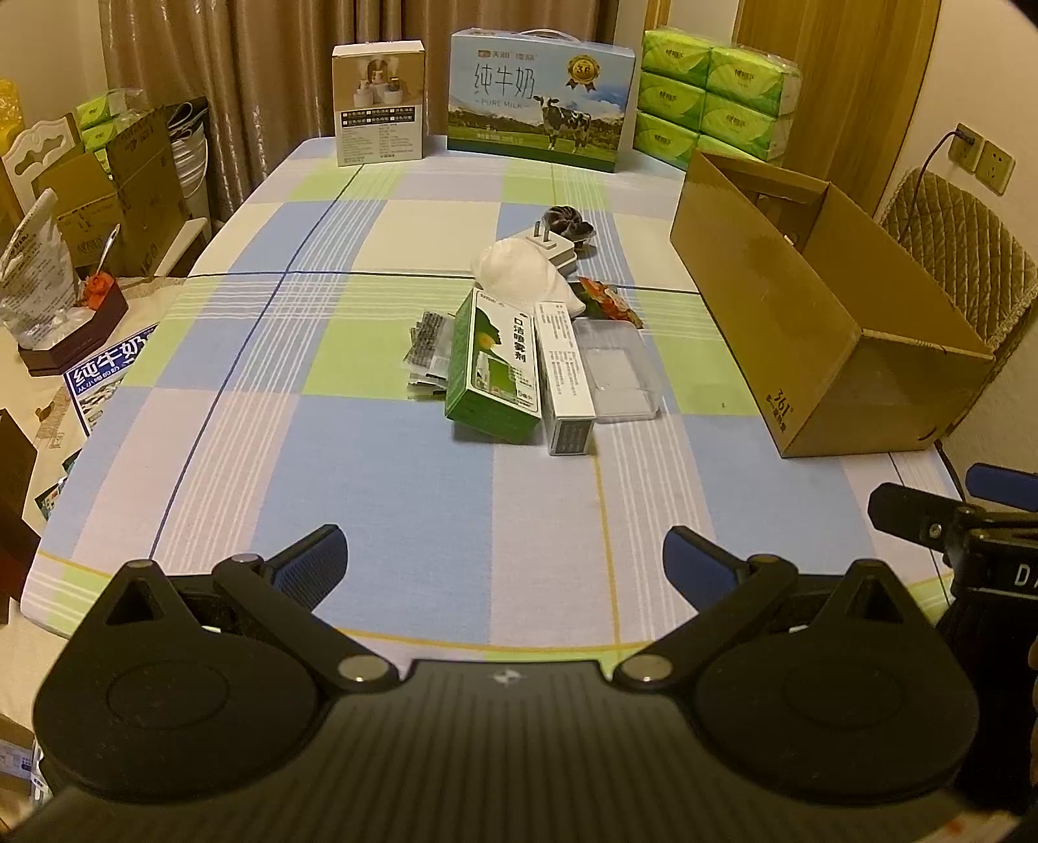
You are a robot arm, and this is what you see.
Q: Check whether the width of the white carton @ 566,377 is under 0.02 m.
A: no
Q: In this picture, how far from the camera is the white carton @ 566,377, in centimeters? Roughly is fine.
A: 32 cm
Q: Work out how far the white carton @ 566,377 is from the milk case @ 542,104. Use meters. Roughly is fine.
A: 0.52 m
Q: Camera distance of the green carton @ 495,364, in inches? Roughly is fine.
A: 12 in
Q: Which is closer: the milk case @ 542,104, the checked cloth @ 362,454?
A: the checked cloth
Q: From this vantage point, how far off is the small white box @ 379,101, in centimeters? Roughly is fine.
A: 57 cm
